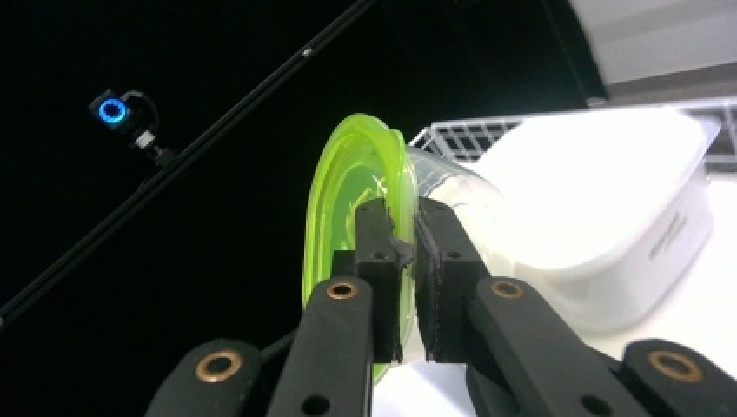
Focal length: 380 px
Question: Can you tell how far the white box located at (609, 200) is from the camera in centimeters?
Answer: 18.3 cm.

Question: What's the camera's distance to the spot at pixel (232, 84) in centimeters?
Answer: It's about 110.5 cm away.

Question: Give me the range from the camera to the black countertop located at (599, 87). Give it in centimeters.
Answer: I can't see the black countertop here.

